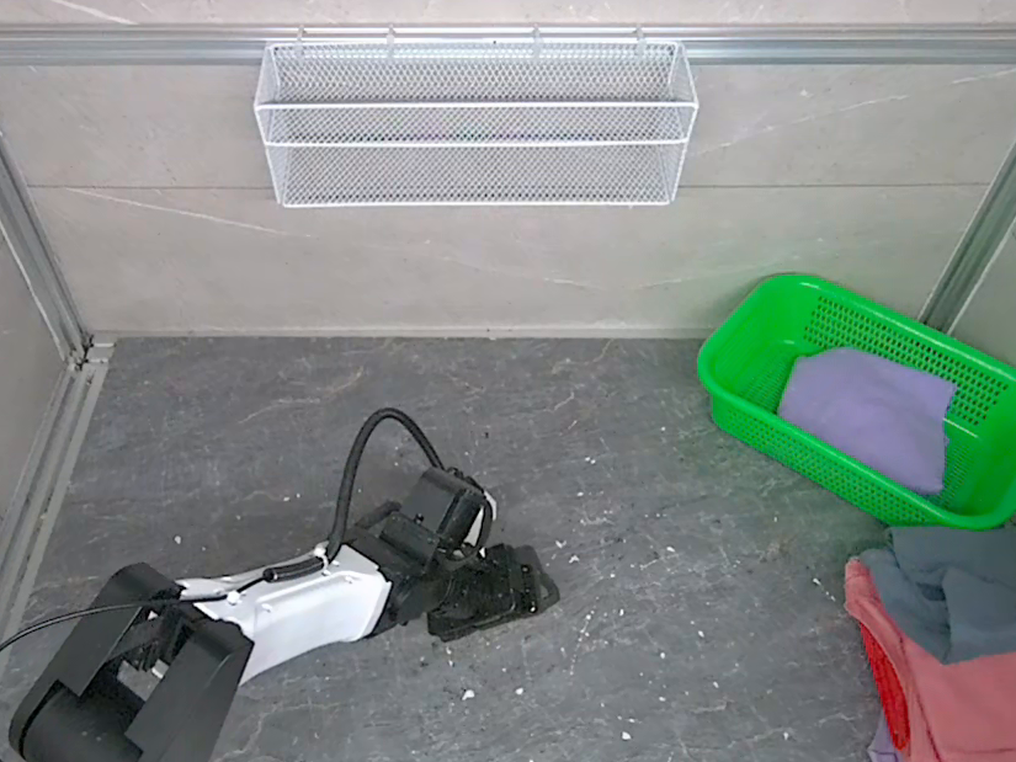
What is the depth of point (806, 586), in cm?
99.2
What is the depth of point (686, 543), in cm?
102.6
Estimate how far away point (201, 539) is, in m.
1.03
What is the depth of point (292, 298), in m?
1.21
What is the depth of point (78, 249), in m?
1.16
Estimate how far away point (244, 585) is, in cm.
54.6
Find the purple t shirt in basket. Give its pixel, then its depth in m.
(886, 421), 1.107 m
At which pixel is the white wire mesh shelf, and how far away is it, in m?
(330, 115), 0.920 m
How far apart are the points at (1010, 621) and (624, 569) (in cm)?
37.2
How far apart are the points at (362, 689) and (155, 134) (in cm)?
66.0
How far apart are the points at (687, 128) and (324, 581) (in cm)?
57.3
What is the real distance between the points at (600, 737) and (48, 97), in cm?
90.2
